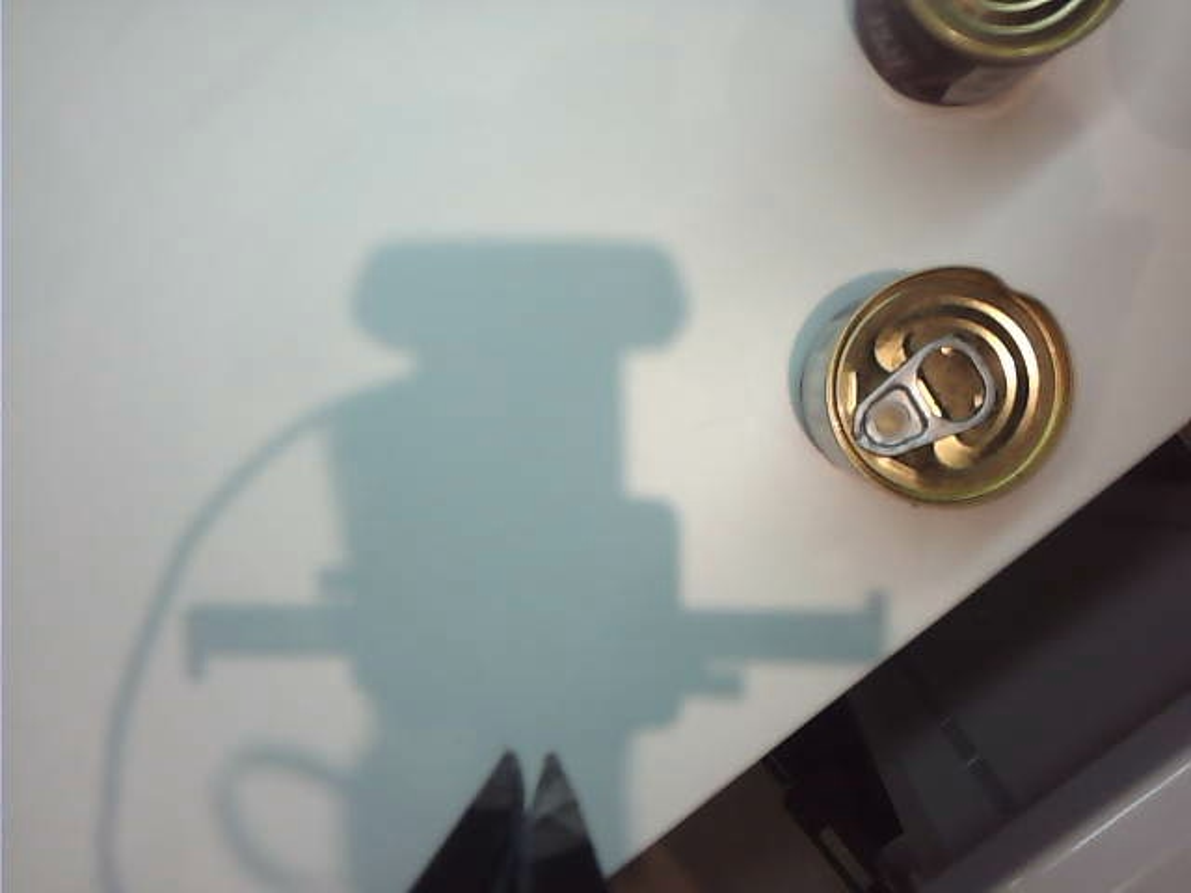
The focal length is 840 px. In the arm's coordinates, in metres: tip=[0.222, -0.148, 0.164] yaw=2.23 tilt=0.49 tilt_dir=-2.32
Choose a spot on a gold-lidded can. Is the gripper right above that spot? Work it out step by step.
Gold-lidded can: pixel (933, 391)
Going straight down, the gripper lands at: (621, 575)
Error right in the picture ~ 0.073 m
Error up in the picture ~ 0.051 m
Picture right, in the arm's axes = (cos(yaw), sin(yaw)) = (cos(2.23), sin(2.23)) = (-0.612, 0.790)
Picture up, in the arm's axes = (-sin(yaw), cos(yaw)) = (-0.790, -0.612)
Move = error right * picture right + error up * picture up = 0.073 * (-0.612, 0.790) + 0.051 * (-0.790, -0.612) = (-0.085, 0.026) m
Target = tip + move = (0.222, -0.148) + (-0.085, 0.026) = (0.137, -0.122) m
Distance to move = sqrt((-0.085)**2 + 0.026**2) = 0.089 m
Lined up (within 0.02 m)? 0.089 >= 0.02, so no
